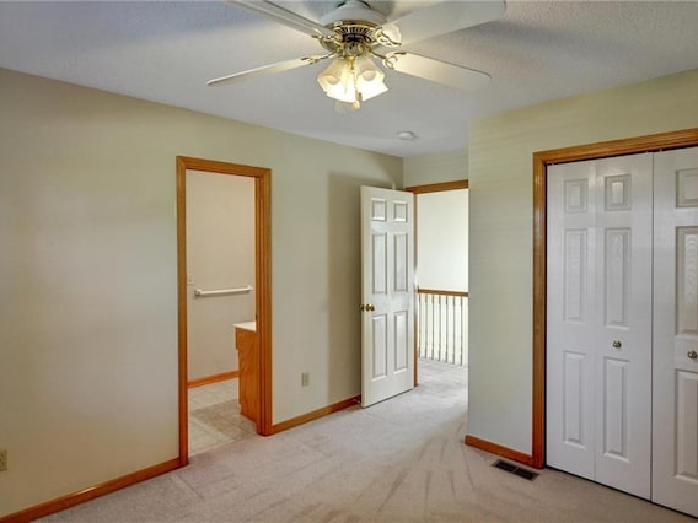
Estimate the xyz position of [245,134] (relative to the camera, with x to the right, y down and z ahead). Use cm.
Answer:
(-77, -95, 337)

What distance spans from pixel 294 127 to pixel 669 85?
2434 millimetres

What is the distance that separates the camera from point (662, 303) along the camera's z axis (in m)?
2.47

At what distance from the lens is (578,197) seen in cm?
278

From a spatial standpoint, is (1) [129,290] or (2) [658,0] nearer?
(2) [658,0]

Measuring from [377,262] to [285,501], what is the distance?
218cm

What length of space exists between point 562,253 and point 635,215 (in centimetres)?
47

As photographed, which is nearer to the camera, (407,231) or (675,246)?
(675,246)

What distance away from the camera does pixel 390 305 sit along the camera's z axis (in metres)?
4.29

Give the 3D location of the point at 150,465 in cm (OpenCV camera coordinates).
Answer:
(-127, 131, 290)

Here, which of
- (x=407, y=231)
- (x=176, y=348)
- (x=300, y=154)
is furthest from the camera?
(x=407, y=231)

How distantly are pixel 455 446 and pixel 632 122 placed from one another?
244cm

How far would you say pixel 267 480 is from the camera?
2837 millimetres

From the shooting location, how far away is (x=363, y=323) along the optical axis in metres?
4.05

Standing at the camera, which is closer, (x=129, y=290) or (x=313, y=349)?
(x=129, y=290)

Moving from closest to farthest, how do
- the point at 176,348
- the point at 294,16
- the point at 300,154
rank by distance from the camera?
1. the point at 294,16
2. the point at 176,348
3. the point at 300,154

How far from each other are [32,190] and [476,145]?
2781mm

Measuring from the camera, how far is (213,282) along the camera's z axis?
202 inches

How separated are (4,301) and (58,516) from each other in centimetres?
121

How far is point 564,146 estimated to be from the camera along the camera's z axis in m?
2.81

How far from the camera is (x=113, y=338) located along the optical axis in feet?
9.01

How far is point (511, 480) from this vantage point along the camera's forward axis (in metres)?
2.77

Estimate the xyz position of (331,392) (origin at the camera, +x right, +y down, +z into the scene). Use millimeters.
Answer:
(-157, 1173, 4018)
